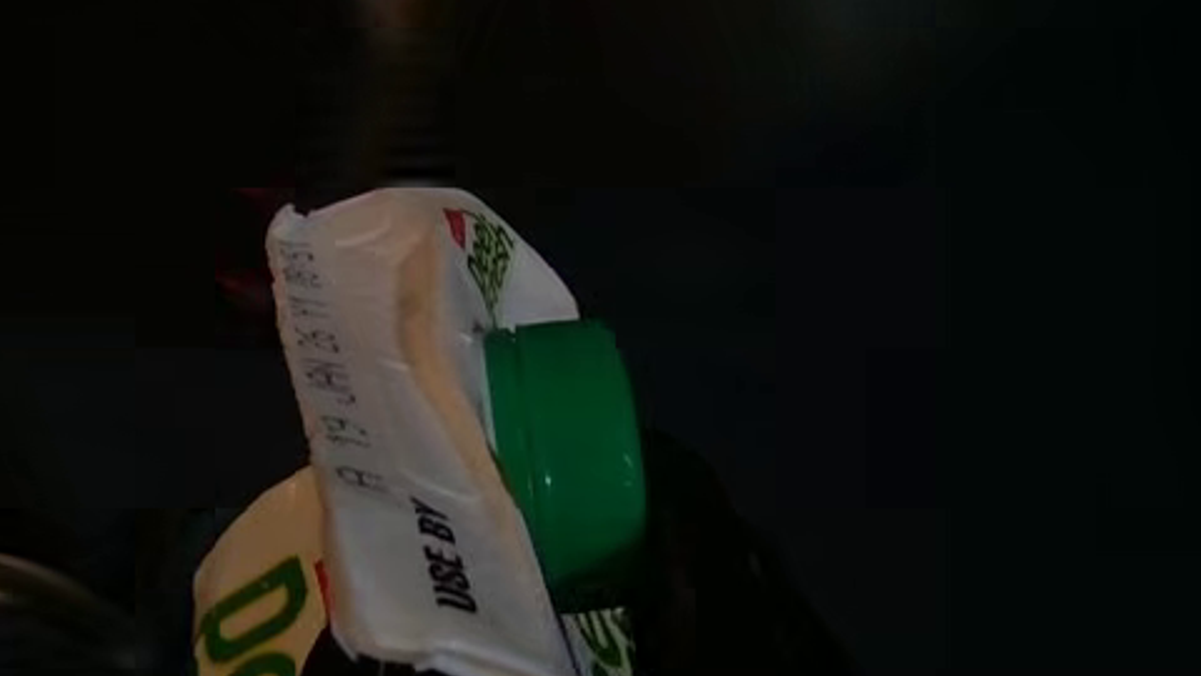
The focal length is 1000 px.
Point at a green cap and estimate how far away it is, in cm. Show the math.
Position in the image: (559, 381)
Opposite edges: (551, 323), (589, 606)
Span in the image = √((589 - 551)² + (606 - 323)²) = 286 px
Real span ≈ 2.4 cm
Depth = focal length × real span / span in the image = 1000 × 2.4 / 286 = 8.4 cm
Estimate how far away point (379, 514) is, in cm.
7.1
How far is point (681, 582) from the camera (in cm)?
7.5
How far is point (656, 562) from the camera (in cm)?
7.8
